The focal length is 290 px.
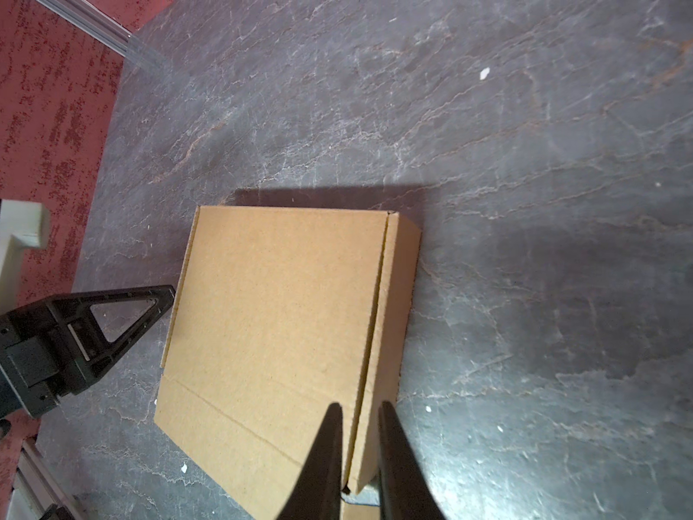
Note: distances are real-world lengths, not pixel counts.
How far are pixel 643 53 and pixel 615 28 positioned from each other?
0.068 feet

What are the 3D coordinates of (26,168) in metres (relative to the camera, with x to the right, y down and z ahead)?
(-0.554, -0.149, 0.519)

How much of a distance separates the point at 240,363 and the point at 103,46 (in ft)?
2.441

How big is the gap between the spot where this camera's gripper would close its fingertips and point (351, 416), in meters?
0.062

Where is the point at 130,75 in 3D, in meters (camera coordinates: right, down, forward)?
(-0.394, -0.317, 0.538)

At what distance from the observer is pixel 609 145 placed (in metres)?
0.145

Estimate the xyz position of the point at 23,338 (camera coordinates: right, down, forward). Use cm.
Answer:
(-20.6, 4.7, 19.4)

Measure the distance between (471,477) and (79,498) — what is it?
0.499 meters

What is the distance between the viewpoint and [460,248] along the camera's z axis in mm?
178

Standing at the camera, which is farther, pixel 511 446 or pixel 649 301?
pixel 511 446

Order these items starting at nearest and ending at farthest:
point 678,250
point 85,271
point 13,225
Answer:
point 678,250, point 13,225, point 85,271

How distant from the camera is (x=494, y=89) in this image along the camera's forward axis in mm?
181

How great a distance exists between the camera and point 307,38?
0.287 meters

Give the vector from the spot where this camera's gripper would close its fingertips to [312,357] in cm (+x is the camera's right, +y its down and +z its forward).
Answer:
(-2.1, 0.5, 7.7)

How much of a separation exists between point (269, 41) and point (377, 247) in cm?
29.3

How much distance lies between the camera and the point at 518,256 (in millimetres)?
161

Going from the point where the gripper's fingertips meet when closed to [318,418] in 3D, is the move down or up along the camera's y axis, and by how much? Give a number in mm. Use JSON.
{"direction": "down", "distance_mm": 34}

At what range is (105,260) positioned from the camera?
466mm

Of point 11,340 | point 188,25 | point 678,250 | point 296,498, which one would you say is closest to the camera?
point 296,498

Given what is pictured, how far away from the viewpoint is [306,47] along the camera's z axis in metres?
0.285

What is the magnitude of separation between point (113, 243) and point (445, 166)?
50.4 cm

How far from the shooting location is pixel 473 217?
0.177 metres

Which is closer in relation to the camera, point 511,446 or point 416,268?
point 511,446

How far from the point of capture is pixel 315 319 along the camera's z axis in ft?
0.576

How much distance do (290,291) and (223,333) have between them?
71mm

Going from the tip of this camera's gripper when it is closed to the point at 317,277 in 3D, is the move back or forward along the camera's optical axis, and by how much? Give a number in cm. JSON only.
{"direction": "forward", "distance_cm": 8.4}

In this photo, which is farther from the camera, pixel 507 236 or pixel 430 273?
pixel 430 273
